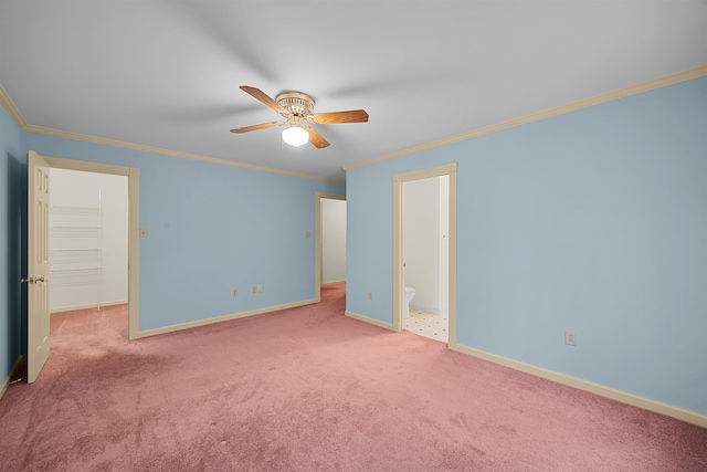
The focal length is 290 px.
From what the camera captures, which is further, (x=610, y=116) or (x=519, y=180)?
(x=519, y=180)

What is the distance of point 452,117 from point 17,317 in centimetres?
462

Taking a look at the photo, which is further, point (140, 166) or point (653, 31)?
point (140, 166)

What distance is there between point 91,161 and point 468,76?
4.02 metres

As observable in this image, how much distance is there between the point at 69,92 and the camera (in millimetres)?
2271

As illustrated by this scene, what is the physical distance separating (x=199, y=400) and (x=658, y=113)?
4.05 metres

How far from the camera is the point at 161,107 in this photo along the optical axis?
253cm

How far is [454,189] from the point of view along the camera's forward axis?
3.29m

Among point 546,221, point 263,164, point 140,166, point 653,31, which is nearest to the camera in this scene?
point 653,31

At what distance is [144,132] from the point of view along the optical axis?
10.3ft

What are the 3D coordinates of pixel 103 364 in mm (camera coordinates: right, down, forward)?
(-2509, 1285, 2941)

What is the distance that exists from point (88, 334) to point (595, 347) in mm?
5648

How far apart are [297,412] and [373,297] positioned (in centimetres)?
230

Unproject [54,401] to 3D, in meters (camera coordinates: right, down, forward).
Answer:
(-2.30, 1.28, 2.26)

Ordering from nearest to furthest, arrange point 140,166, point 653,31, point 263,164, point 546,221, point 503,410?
point 653,31 → point 503,410 → point 546,221 → point 140,166 → point 263,164

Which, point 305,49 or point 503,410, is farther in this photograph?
point 503,410

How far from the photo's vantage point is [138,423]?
79.0 inches

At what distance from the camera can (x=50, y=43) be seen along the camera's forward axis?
5.54 ft

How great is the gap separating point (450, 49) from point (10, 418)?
3809mm

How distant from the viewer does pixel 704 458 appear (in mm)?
1691

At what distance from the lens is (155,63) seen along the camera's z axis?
1877 millimetres

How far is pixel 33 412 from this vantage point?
212cm

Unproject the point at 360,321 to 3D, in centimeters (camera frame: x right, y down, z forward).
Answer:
(11, 128, 441)
